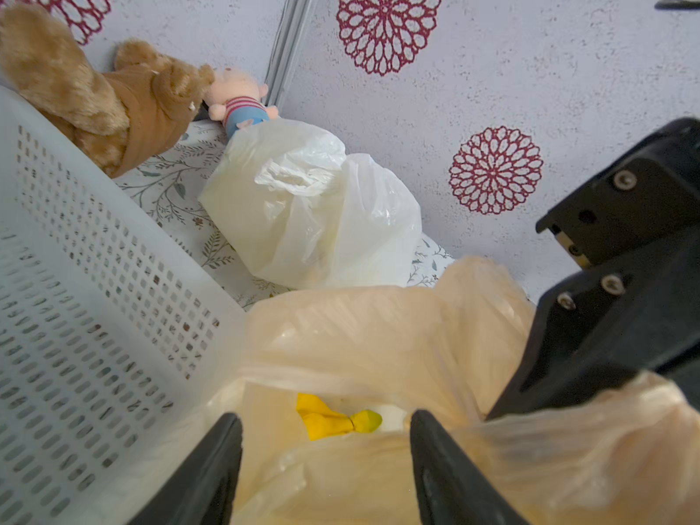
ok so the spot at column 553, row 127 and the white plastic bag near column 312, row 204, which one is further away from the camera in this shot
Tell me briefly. I think the spot at column 553, row 127.
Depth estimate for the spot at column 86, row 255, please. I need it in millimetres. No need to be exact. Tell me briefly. The depth is 249 millimeters.
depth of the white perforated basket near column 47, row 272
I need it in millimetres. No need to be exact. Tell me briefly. 259 millimeters or so.
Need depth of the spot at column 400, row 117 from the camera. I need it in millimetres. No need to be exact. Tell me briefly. 658 millimeters, roughly.
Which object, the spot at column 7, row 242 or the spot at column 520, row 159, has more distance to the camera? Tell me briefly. The spot at column 520, row 159 is further away.
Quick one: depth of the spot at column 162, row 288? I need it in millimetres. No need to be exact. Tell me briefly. Maybe 229 millimeters.
